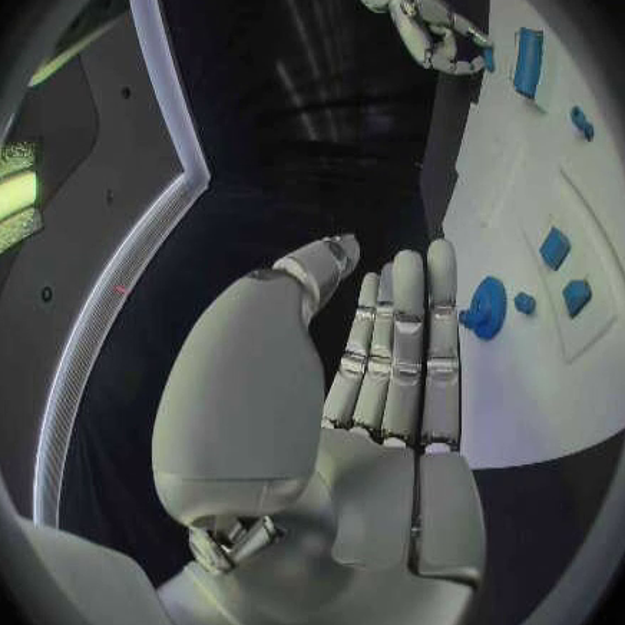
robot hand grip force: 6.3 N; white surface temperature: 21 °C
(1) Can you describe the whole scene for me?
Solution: A large pale robotic hand with jointed fingers fills the lower middle of a round, fisheye-like view. On the right, several small blue objects sit on a white surface, and part of another robotic hand appears near the top. A dark area lies behind the hand, with a bright, pale curved strip along the left.
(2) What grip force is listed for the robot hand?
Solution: The robot hand's listed grip force is 6.3 N.
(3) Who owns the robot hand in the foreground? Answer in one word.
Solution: Unknown
(4) farther from camera: the point at column 172, row 248 or the point at column 341, row 102?
Solution: the point at column 172, row 248
(5) How far from the camera would you say the disc seen at column 485, row 307 is? Use cm.
Solution: 17 centimeters
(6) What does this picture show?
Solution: A pale robotic hand is seen up close from its wrist, with a white surface holding several small blue objects to its right.
